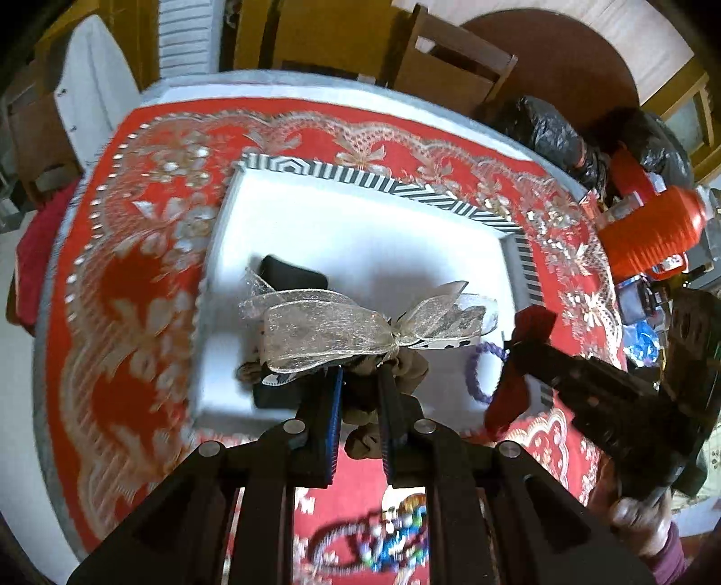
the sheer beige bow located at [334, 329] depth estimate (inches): 4.3
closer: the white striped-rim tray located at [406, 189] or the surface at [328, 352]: surface at [328, 352]
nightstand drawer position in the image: No nightstand drawer in view.
